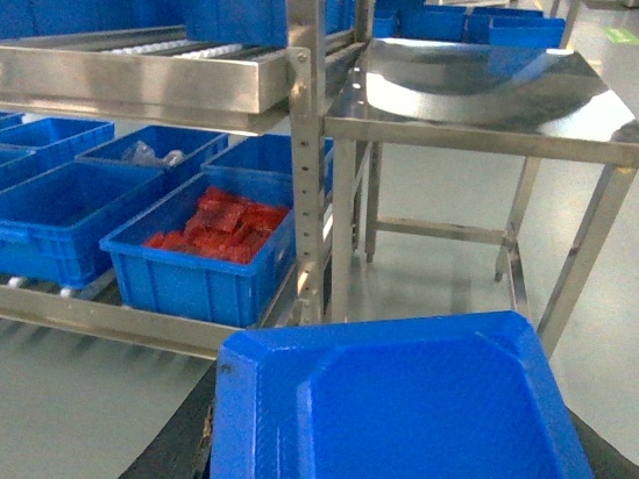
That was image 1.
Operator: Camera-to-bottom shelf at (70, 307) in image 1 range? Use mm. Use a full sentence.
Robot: The bottom shelf at (70, 307) in image 1 sits 1074 millimeters from the camera.
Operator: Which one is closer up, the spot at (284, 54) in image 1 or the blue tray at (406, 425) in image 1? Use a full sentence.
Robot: Between the spot at (284, 54) in image 1 and the blue tray at (406, 425) in image 1, the one closer to the camera is the blue tray at (406, 425) in image 1.
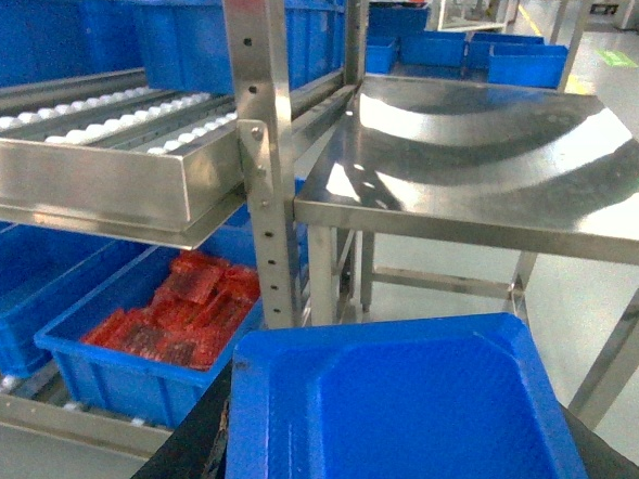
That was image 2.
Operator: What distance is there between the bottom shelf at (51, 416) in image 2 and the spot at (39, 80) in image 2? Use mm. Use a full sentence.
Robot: Between the bottom shelf at (51, 416) in image 2 and the spot at (39, 80) in image 2, the distance is 643 millimeters.
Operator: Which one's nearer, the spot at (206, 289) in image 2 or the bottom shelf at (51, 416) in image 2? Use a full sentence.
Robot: Of the spot at (206, 289) in image 2 and the bottom shelf at (51, 416) in image 2, the lower depth value goes to the bottom shelf at (51, 416) in image 2.
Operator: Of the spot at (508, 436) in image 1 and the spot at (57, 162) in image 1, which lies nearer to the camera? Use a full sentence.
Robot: Of the spot at (508, 436) in image 1 and the spot at (57, 162) in image 1, the lower depth value goes to the spot at (508, 436) in image 1.
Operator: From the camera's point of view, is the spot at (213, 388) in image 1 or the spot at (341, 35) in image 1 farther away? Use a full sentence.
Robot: Of the two, the spot at (341, 35) in image 1 and the spot at (213, 388) in image 1, the farther is the spot at (341, 35) in image 1.
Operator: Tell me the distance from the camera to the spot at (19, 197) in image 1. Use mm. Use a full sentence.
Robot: The z-distance from the camera to the spot at (19, 197) in image 1 is 1264 millimeters.
